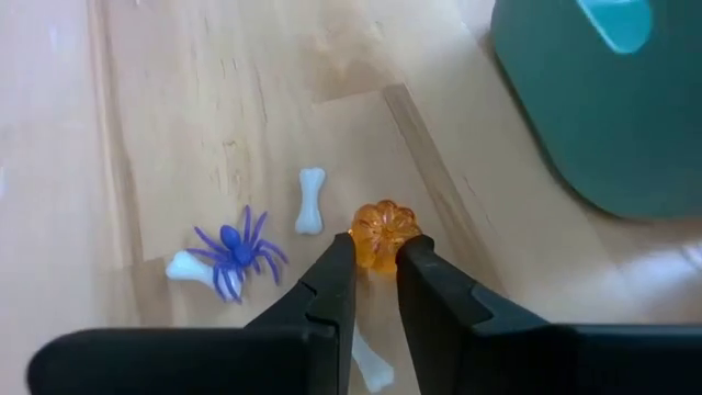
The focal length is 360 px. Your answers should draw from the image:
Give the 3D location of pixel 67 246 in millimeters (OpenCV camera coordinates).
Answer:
(-95, 17, 120)

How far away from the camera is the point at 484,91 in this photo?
0.520ft

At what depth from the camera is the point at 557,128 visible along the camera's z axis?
132mm

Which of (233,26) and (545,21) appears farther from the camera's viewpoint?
(233,26)

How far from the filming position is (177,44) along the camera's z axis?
15.9cm

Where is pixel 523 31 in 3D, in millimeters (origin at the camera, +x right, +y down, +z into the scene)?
(67, -62, 135)

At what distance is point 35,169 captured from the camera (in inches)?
5.13

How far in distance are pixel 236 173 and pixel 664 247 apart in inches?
6.45

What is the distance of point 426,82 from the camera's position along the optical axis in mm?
159

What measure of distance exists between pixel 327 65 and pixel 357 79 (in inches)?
0.60

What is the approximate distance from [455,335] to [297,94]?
118mm

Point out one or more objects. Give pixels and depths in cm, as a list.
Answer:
- small orange pumpkin [383,233]: 11.0 cm

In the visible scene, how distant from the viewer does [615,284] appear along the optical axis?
12.6 centimetres

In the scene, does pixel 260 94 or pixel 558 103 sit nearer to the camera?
pixel 558 103

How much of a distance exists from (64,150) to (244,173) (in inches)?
2.72

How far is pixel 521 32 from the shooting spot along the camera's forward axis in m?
0.137

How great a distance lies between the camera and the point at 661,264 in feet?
0.428
